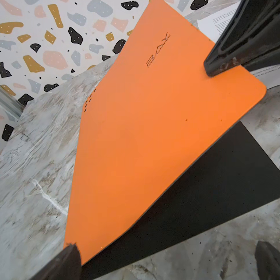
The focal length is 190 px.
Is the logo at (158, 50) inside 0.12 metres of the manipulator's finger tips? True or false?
False.

